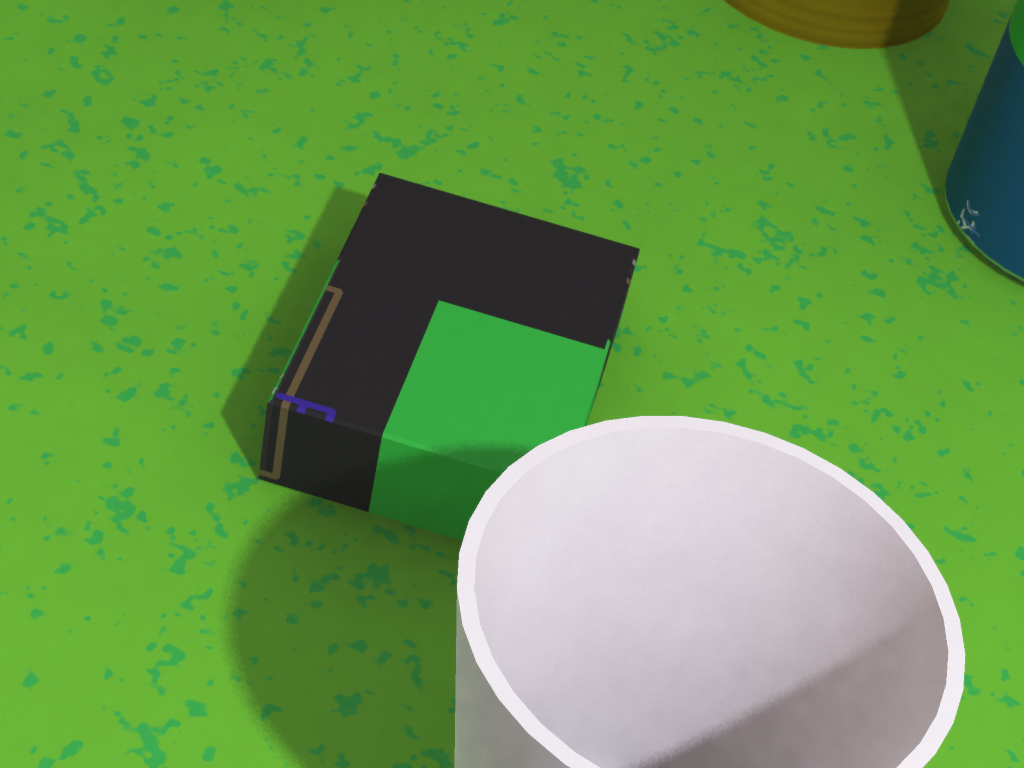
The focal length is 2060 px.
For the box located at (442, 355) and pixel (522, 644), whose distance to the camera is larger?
box located at (442, 355)
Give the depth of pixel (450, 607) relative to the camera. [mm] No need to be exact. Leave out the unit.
470
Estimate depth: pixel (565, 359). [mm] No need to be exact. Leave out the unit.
493
